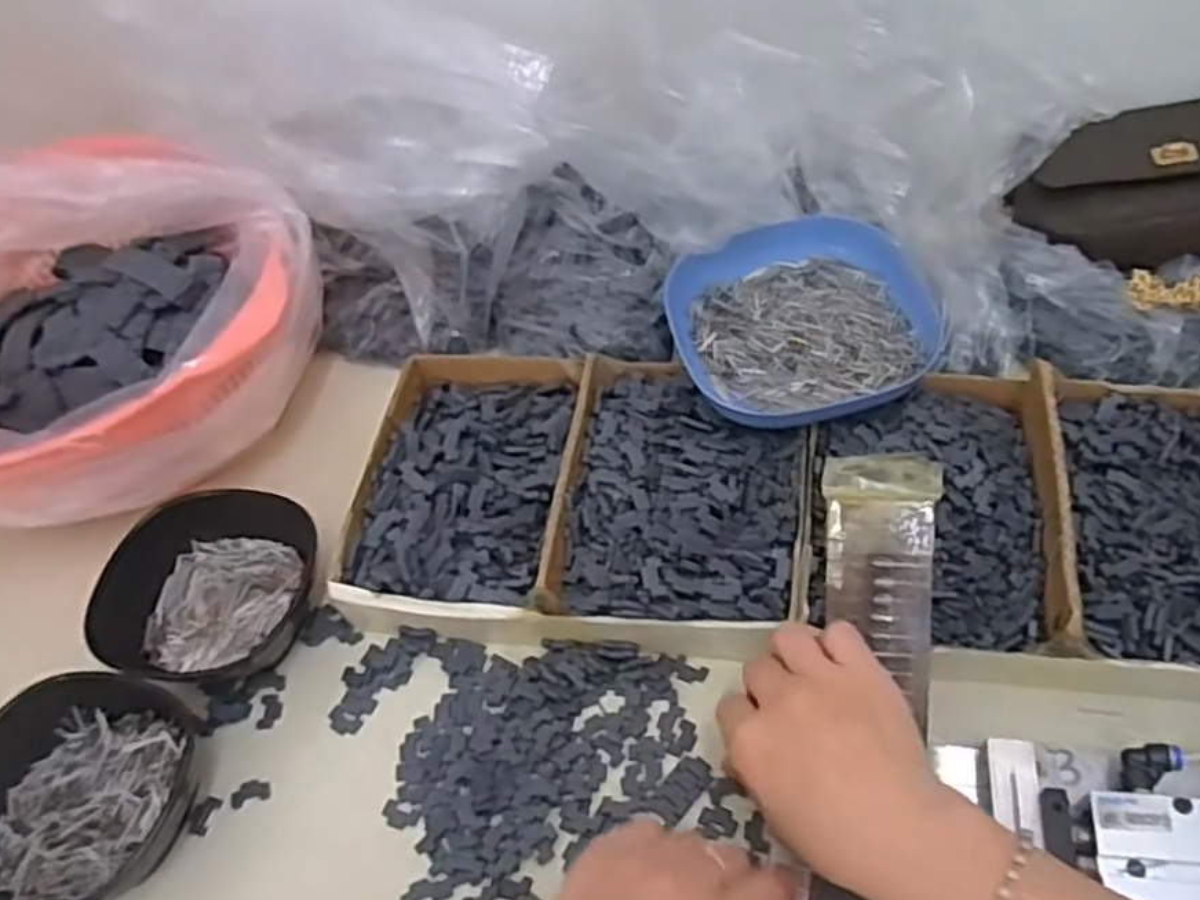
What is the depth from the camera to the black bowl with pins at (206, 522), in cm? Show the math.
Edge pixels: (93, 588), (313, 587)
True size across the line of sight ≈ 11.9 cm
Apparent size = √((313 - 93)² + (588 - 587)²) = 220 px
Focal length ≈ 900 px
Depth = focal length · true size / apparent size = 900 · 11.9 / 220 = 48.7 cm
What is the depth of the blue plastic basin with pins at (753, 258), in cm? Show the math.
Edge pixels: (679, 360), (929, 287)
True size across the line of sight ≈ 15.1 cm
Apparent size = √((929 - 679)² + (360 - 287)²) = 260 px
Depth = focal length · true size / apparent size = 900 · 15.1 / 260 = 52.3 cm
